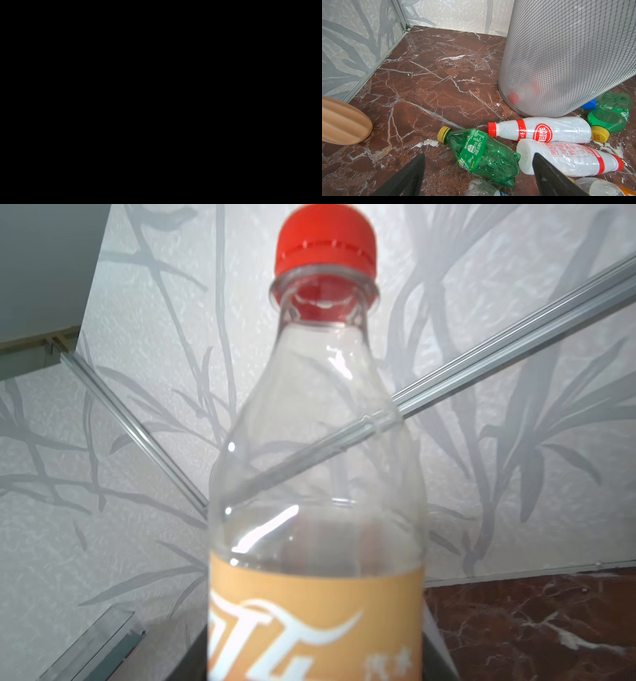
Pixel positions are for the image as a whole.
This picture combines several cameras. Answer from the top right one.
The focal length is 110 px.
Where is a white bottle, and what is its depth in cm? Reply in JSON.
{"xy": [543, 130], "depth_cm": 21.9}
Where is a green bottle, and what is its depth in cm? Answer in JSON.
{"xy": [483, 152], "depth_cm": 19.8}
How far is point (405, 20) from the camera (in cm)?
50.6
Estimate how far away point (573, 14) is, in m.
0.13
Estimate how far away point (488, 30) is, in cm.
52.6
